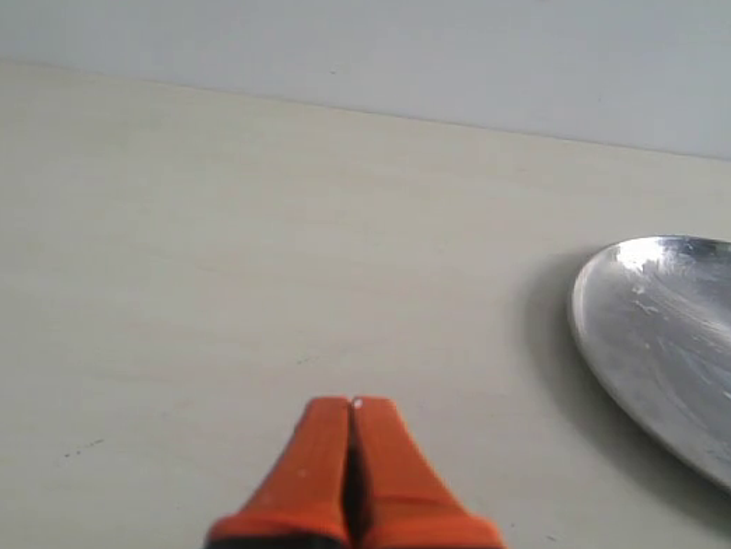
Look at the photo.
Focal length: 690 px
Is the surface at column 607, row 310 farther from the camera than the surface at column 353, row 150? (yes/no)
no
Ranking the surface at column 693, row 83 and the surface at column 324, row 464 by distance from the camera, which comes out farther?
The surface at column 693, row 83, I'd say.
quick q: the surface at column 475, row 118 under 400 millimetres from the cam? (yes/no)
no
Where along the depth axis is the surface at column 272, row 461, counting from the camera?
Close to 315 millimetres.
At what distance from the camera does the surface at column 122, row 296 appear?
Its depth is about 391 millimetres.
